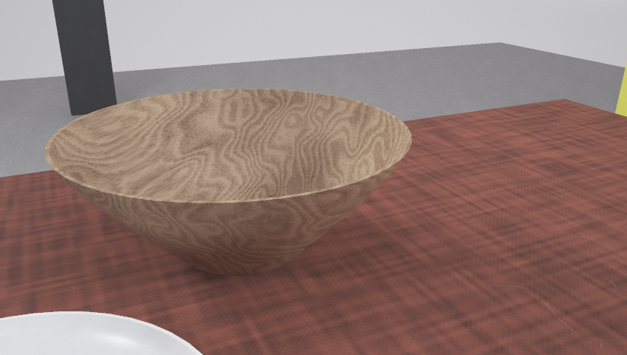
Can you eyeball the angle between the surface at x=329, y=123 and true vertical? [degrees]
37

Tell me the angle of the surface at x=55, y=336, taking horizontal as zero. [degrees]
44

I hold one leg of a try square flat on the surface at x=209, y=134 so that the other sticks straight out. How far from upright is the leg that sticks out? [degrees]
51

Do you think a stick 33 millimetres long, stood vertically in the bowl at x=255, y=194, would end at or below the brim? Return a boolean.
true

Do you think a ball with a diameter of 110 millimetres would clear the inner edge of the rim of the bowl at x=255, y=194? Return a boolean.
true

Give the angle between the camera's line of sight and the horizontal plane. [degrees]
23

